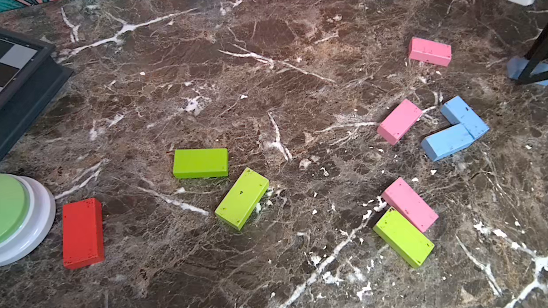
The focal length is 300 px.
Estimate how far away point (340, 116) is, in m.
0.40
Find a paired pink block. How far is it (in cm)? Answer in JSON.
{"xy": [397, 195], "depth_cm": 34.4}
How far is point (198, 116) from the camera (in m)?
0.38
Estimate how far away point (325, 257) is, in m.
0.32
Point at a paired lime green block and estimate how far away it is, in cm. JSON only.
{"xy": [394, 228], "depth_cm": 32.5}
